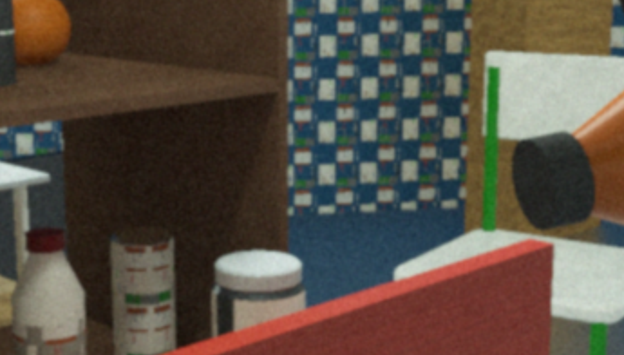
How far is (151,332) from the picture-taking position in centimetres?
97.5

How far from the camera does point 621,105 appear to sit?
385 millimetres

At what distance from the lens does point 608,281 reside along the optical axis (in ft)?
7.385

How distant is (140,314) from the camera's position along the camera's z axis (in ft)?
3.181

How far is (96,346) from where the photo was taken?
1093 millimetres

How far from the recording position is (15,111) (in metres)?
0.759

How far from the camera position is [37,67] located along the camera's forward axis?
1.011 meters

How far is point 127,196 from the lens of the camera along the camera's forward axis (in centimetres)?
109.5
